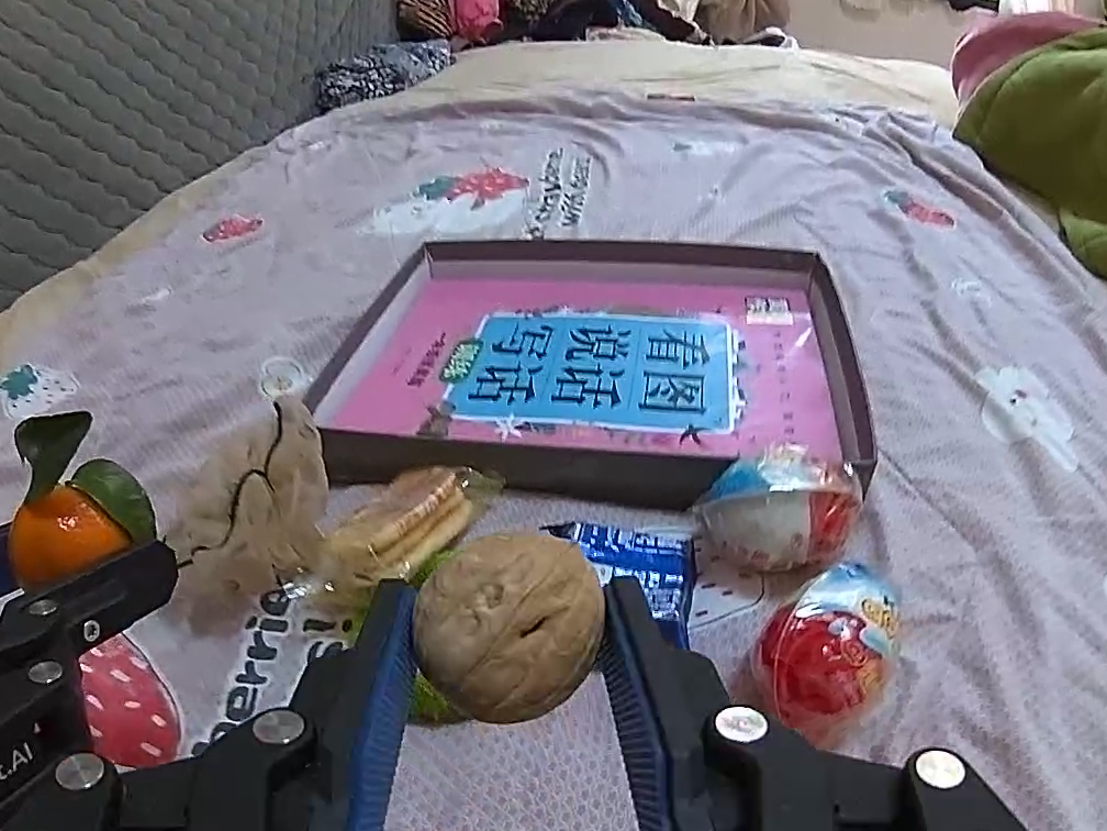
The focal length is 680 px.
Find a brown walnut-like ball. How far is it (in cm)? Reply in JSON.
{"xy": [509, 619], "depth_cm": 10.2}
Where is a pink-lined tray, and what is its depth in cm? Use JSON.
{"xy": [618, 372], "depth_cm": 39.7}
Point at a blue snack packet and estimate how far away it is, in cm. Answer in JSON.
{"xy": [661, 560], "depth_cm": 25.4}
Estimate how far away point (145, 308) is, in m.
0.54
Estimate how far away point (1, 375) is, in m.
0.46
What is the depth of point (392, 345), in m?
0.45
